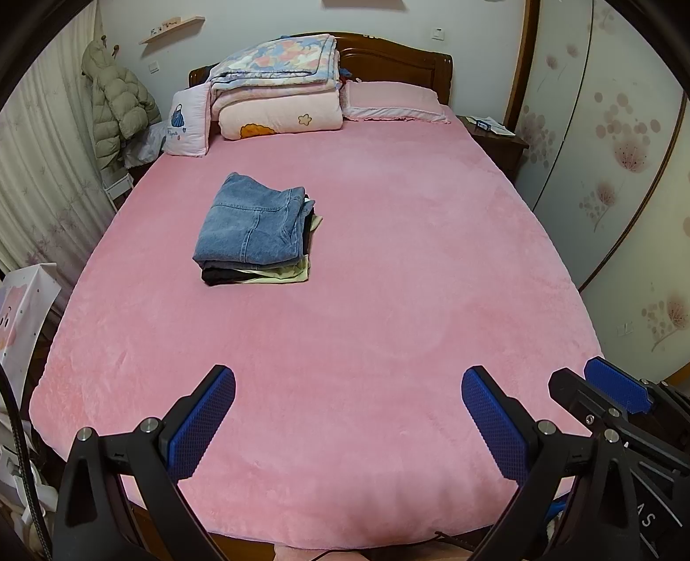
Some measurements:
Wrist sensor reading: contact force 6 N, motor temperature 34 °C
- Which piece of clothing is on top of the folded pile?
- A blue denim garment
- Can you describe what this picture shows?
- A bedroom with a large bed covered in a pink sheet, a small pile of folded clothes on it, folded blankets and pillows by the wooden headboard, and black and blue grippers in the foreground.
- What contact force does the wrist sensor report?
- 6 N
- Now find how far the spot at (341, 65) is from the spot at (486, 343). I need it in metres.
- 1.762 m
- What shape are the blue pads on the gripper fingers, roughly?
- Flat, slanted four-sided shapes
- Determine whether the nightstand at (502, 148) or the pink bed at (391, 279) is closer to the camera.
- the pink bed
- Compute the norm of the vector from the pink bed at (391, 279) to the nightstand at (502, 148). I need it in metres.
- 1.575 m
